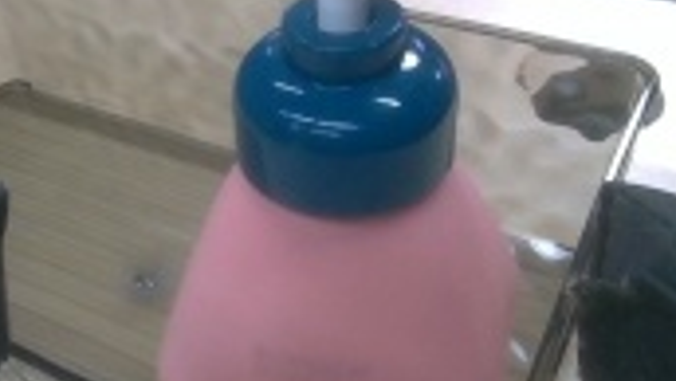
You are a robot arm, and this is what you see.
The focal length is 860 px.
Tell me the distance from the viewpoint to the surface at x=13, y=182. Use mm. Around 322 mm.
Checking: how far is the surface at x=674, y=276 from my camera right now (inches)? Around 3.5 in.
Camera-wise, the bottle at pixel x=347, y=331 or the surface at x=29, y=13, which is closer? The bottle at pixel x=347, y=331.
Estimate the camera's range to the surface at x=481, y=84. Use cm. Around 27.2 cm.
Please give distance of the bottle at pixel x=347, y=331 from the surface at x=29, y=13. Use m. Around 0.246 m.
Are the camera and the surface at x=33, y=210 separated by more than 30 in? Nope.
